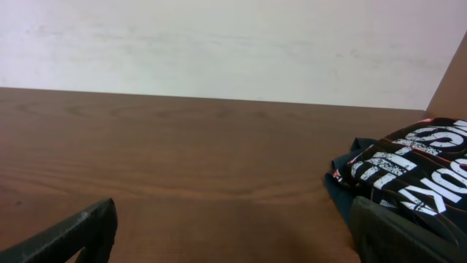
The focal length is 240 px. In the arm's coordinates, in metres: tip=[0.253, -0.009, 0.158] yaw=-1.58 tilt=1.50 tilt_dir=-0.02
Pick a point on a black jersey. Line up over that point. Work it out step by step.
Black jersey: pixel (408, 172)
Going straight down, the gripper lands: below the image
Gap right in the image ~ 0.189 m
Gap up in the image ~ 0.129 m
Image right, in the arm's axes = (cos(yaw), sin(yaw)) = (cos(-1.58), sin(-1.58)) = (-0.009, -1.000)
Image up, in the arm's axes = (-sin(yaw), cos(yaw)) = (1.000, -0.009)
Move = gap right * image right + gap up * image up = 0.189 * (-0.009, -1.000) + 0.129 * (1.000, -0.009) = (0.127, -0.190) m
Target = tip + move = (0.253, -0.009) + (0.127, -0.190) = (0.380, -0.199) m
Length of the move = sqrt(0.127**2 + (-0.190)**2) = 0.229 m
Lined up before the move (within 0.02 m)? 0.229 >= 0.02, so no
